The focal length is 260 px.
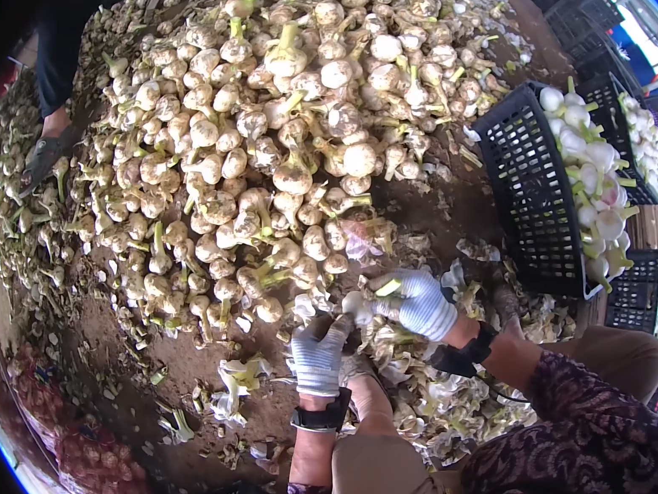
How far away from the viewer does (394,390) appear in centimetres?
46.5

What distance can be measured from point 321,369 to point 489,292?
439 millimetres

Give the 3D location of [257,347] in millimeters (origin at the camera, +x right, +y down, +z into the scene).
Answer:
(-146, 196, 476)

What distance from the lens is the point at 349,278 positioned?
506mm

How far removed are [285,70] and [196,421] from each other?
0.738m

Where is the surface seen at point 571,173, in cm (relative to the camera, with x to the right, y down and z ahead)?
(43.4, -14.4, 30.4)

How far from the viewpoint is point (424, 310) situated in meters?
0.294

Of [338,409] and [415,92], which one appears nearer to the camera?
[338,409]

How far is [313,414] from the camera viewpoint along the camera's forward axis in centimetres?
27.2

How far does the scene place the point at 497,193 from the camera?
0.519 metres

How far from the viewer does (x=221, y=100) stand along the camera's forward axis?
0.360 metres

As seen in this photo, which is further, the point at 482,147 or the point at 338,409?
the point at 482,147

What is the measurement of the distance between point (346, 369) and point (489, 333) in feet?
0.929

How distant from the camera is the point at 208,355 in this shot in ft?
1.531

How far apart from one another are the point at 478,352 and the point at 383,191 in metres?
0.351

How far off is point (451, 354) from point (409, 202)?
319 mm

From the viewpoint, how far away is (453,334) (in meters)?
0.290

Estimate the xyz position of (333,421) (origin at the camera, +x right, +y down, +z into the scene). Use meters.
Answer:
(0.001, 0.225, 0.282)

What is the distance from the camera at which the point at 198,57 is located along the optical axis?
32.1cm

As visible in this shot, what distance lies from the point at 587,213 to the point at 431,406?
496 mm

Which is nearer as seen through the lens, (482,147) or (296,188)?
(296,188)
